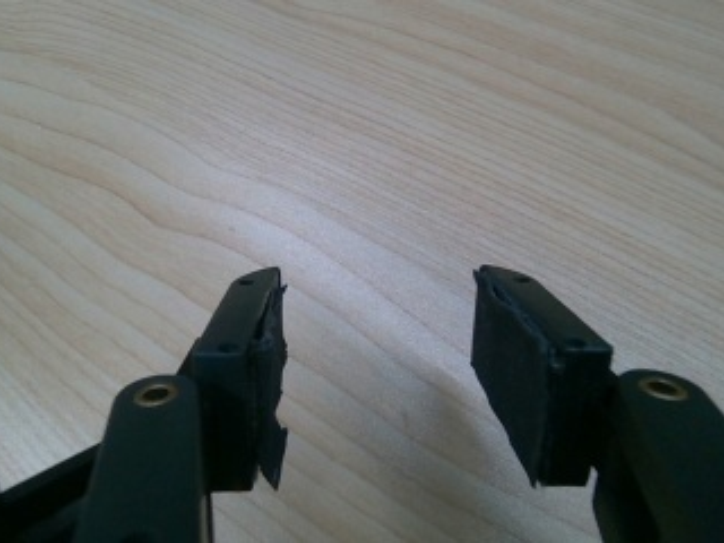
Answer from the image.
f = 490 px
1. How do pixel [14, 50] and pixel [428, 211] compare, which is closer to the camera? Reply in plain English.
Pixel [428, 211] sits closer.
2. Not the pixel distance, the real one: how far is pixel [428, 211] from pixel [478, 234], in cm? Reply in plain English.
Close to 1.6 cm.
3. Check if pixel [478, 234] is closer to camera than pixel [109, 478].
No.
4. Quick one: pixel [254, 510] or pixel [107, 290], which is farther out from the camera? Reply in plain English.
Pixel [107, 290], I'd say.
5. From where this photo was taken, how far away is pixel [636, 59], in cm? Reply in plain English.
It's about 17.9 cm away.
